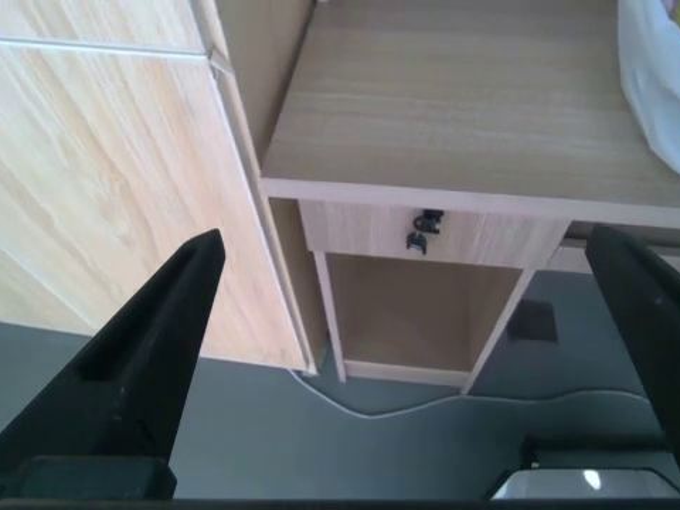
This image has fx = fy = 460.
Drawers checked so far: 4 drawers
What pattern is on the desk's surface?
Light wood grain
How far is the black drawer key at (425, 227) to point (20, 384)? I need it in cm. Roughly is fine. Answer in JSON.
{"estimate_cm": 111}
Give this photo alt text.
A robot gripper's view of a wooden desk with a small drawer and an open shelf above a grey floor.
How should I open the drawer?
Make sure it is unlocked, then pull it gently straight out without forcing it.
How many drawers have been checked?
4 drawers
Do you think the black drawer key at (425, 227) or point (480, 421) is closer to the camera? Answer in JSON.
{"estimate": "black drawer key at (425, 227)"}
